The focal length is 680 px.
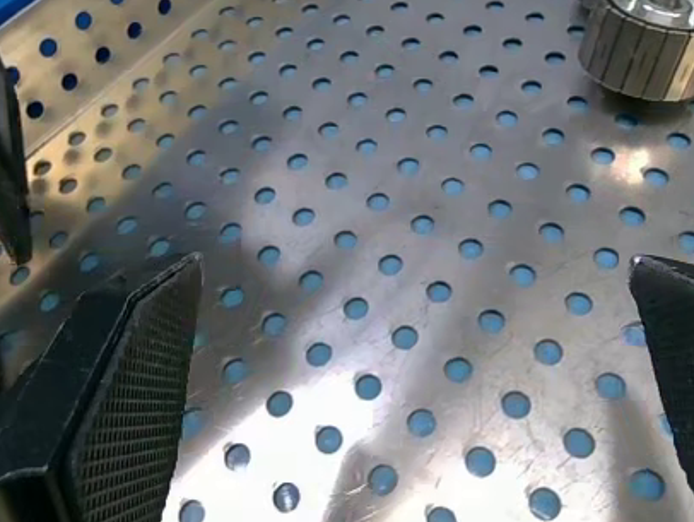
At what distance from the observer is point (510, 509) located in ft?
0.46

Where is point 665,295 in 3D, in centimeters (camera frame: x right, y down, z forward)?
(4.5, 0.5, 9.5)

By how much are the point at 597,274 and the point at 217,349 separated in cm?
9.5

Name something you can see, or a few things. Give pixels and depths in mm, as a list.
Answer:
- metal rollers (648, 35): 170 mm

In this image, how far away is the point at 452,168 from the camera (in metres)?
0.19

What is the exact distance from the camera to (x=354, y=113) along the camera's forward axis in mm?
207

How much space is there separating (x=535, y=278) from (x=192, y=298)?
9.7 centimetres

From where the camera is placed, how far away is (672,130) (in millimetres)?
187

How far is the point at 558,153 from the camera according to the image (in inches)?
7.43

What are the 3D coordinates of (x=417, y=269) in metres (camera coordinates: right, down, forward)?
(0.018, 0.002, 0.174)

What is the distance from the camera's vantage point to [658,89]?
0.18 m

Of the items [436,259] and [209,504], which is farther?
[436,259]

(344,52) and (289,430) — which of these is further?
(344,52)

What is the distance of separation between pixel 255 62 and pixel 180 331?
0.513 feet

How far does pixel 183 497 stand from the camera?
0.493ft

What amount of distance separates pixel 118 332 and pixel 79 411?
0.01 meters

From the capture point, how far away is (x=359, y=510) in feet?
0.47
